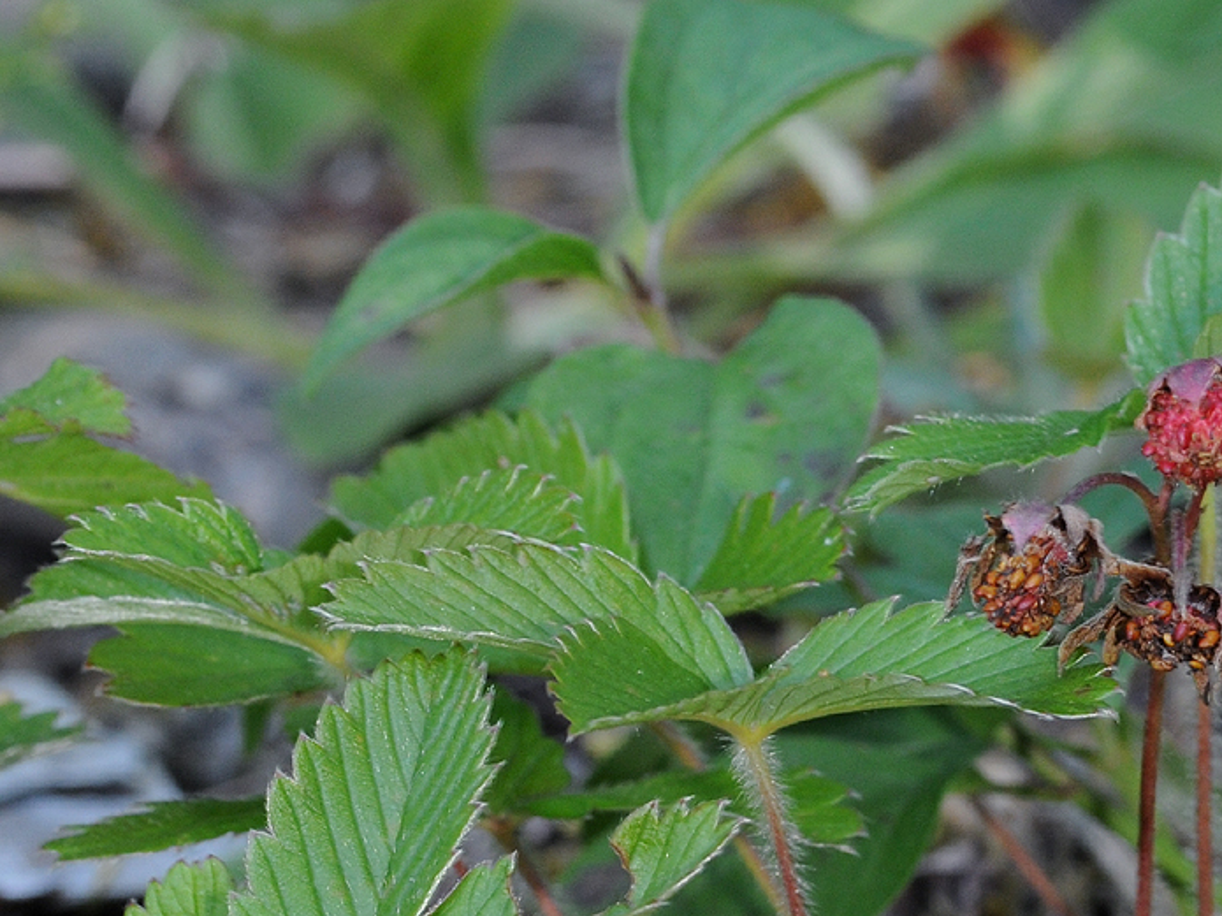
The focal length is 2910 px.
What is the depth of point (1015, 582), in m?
0.229
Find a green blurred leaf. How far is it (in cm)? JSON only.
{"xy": [723, 422], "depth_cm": 29.3}
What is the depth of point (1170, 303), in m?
0.252
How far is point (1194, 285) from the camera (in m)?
0.253
